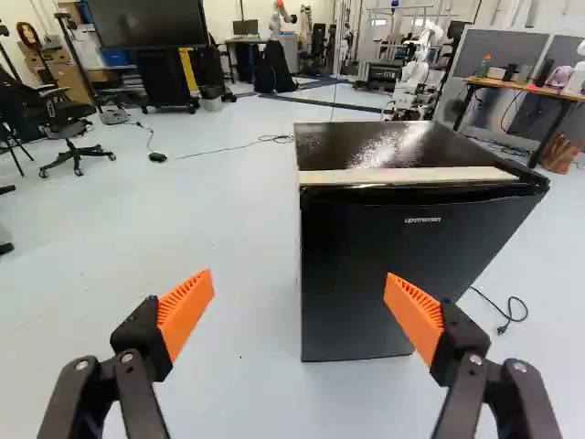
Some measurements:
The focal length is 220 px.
Q: Need the farther of the floor at (228, 215) and the fridge at (366, 247) from the camera.
A: The floor
Q: Tell me the distance from the viewpoint to point (168, 148). Report lengths in meters.
A: ~2.62 m
Q: Where along the depth axis is point (186, 380), counting from the camera? Report lengths in meters.
A: ~0.82 m
Q: distance between point (146, 91) and the floor at (228, 215)? Report lengths in meters.
A: ~3.58 m
Q: Tell me the distance between the camera and point (146, 91). Report lengths in meters.
A: ~3.58 m
Q: Estimate the distance from the camera to point (464, 321). Report lengths in meters.
A: ~0.12 m
Q: Point (386, 66) closer than point (229, 266)? Answer yes or no.
A: No
Q: how far is it the fridge at (366, 247) to point (374, 91)
Report lengths in meters.
A: ~6.41 m
